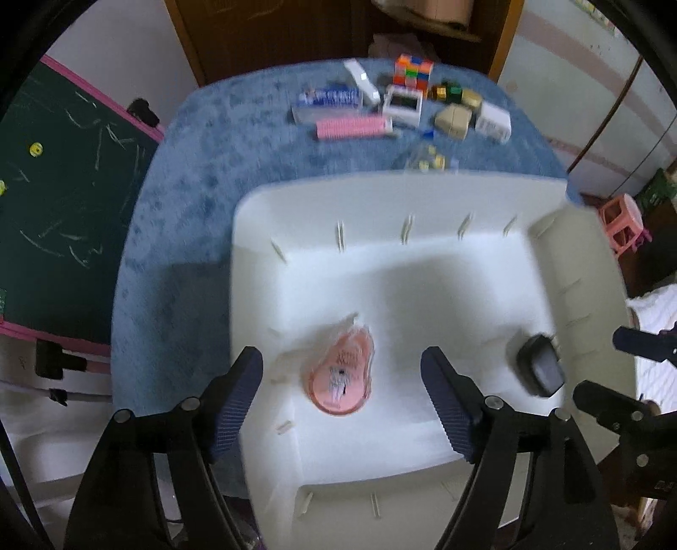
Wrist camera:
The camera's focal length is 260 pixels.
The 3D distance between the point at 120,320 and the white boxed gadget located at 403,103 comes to 43 centimetres.
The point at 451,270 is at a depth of 22 centimetres.
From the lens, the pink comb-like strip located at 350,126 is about 26 centimetres away.
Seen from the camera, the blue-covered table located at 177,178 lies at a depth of 26 centimetres.
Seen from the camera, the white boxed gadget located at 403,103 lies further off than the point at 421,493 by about 13 centimetres.
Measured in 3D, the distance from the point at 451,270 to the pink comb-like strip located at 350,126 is 20 centimetres.
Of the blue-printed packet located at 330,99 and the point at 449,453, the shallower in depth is the point at 449,453.
